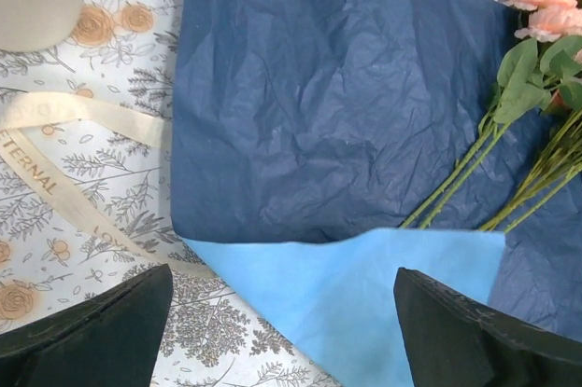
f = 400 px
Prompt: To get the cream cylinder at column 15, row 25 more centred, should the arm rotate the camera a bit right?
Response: No

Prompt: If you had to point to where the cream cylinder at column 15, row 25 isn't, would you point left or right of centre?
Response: Right

